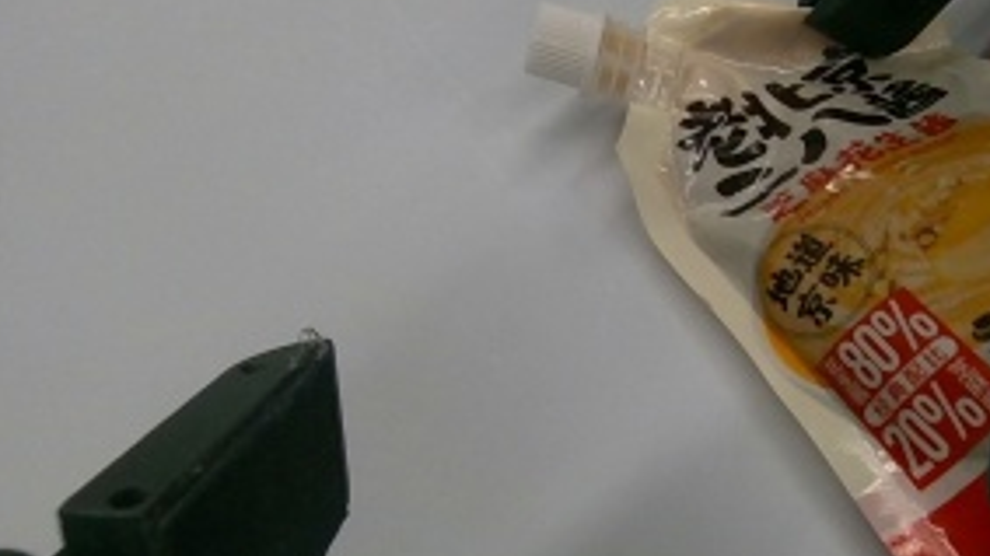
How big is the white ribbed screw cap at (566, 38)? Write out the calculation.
Real size ≈ 1.7 cm
Opposite edges: (557, 80), (572, 12)
Apparent size = √((572 − 557)² + (80 − 12)²) = 70 px
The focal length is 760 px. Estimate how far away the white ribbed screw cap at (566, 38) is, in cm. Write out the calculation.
Depth = focal length × real size / apparent size = 760 × 1.7 / 70 = 18.5 cm
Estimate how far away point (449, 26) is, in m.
0.23
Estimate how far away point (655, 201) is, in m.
0.18
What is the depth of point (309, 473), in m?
0.09
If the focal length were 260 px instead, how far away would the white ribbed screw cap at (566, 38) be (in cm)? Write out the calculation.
Depth = focal length × real size / apparent size = 260 × 1.7 / 70 = 6.3 cm
